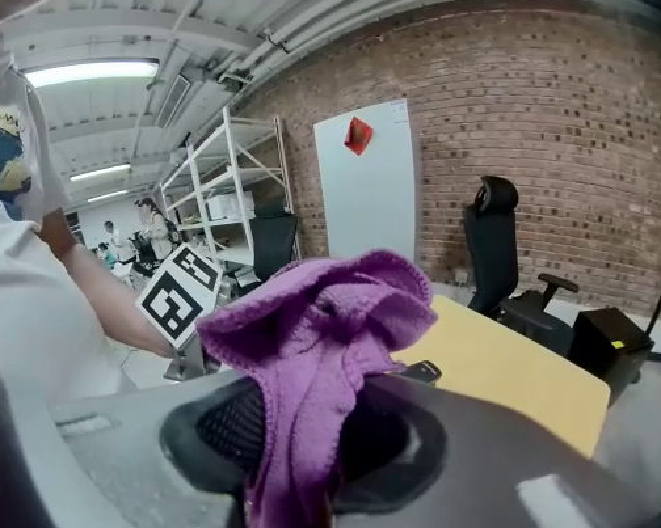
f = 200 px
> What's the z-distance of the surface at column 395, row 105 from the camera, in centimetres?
77 centimetres.
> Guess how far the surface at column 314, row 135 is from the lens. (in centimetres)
167 centimetres.
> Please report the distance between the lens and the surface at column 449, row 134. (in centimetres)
113 centimetres.
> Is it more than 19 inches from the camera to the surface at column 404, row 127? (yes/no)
Yes.
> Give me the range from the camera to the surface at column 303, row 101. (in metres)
1.58 metres.
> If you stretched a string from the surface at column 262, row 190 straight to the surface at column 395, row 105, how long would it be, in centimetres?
185 centimetres.
